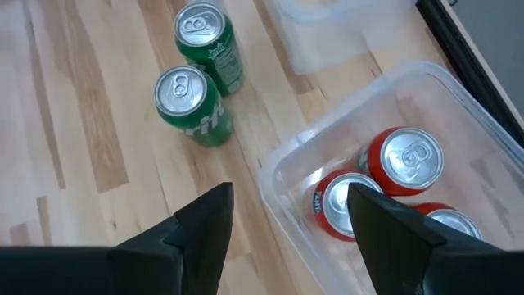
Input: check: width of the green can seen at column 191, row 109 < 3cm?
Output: no
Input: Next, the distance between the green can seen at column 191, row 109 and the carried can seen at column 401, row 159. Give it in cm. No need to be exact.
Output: About 20cm.
